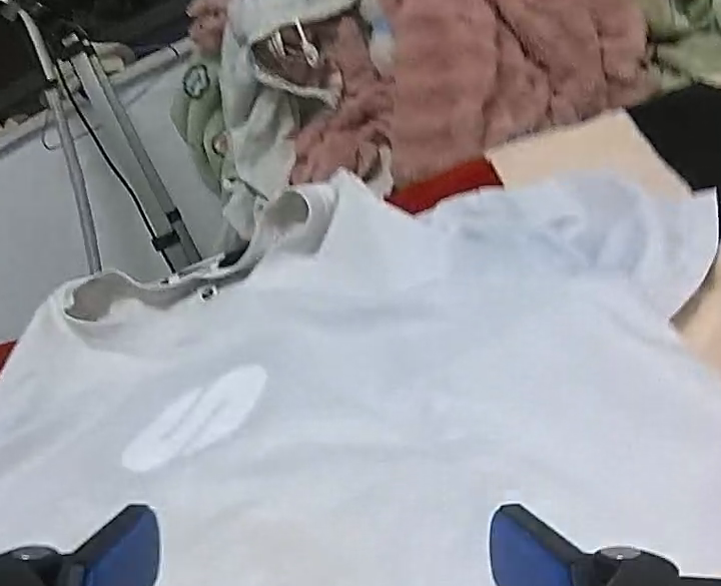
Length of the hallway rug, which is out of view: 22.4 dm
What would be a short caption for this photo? White shirt laid out before a gripper
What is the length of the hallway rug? 22.4 dm
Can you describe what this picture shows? A white shirt with an oval mark on it lies spread out in front of two blue-and-black gripper fingers, with a heap of fluffy pink and other soft fabrics behind it and metal poles at the upper left.
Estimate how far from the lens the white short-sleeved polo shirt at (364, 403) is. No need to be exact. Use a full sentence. From the viewpoint of this photo, the white short-sleeved polo shirt at (364, 403) is 37 cm away.
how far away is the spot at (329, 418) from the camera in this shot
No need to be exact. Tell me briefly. The spot at (329, 418) sits 37 cm from the camera.
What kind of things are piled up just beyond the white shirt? Pink, pale and green fabric items
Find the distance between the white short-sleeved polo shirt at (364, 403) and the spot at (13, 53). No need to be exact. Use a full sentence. The distance separating the white short-sleeved polo shirt at (364, 403) and the spot at (13, 53) is roughly 170 cm.
